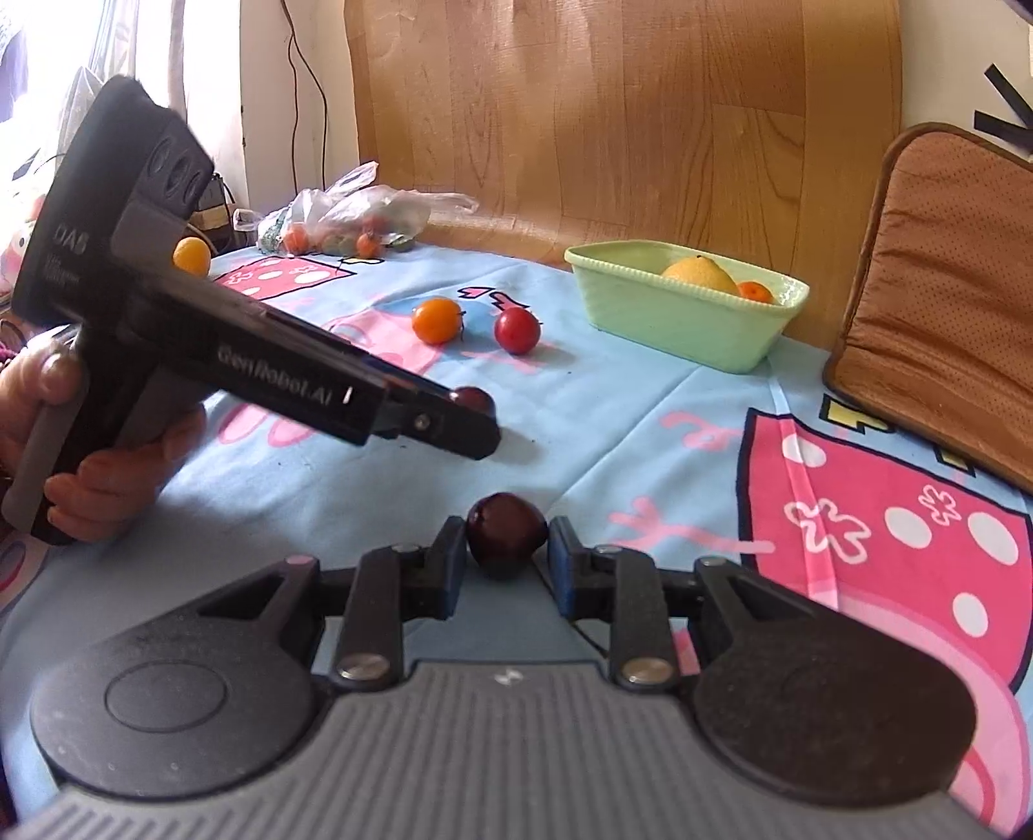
[request] How wide is the orange tomato at (x=439, y=316) from the gripper's point of view (centimetres)?
[reply] About 3.3 cm
[request] Any idea how far the yellow fruit at (x=192, y=254) is from the pale green bowl at (x=711, y=327) (centimetres)?
[reply] About 56.8 cm
